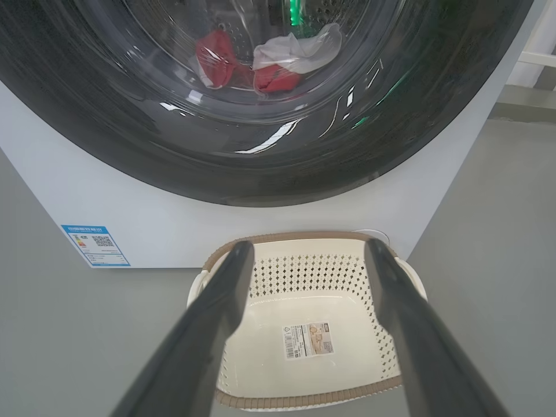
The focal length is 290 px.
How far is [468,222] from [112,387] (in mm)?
772

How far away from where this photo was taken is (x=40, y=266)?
0.568 meters

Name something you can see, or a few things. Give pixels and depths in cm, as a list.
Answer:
- soft red-and-white clothes [216, 50]: 35.9 cm

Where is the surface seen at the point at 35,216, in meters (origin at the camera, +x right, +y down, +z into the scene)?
(-0.530, 0.017, 0.652)

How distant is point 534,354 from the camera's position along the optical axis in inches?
16.91

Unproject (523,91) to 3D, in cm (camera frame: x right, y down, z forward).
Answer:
(112.0, -53.5, 112.8)

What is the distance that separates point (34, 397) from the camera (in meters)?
0.414

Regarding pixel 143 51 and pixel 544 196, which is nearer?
pixel 143 51

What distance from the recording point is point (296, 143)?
1.032 ft

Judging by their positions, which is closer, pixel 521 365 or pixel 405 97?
pixel 405 97

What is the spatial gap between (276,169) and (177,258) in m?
0.293

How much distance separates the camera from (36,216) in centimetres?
65.2

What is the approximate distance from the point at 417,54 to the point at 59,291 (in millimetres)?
659

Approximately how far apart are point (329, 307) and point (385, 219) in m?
0.184

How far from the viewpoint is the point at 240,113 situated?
1.108 ft

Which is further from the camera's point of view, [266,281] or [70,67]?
[266,281]

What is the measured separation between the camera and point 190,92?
0.330m

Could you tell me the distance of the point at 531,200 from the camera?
27.66 inches
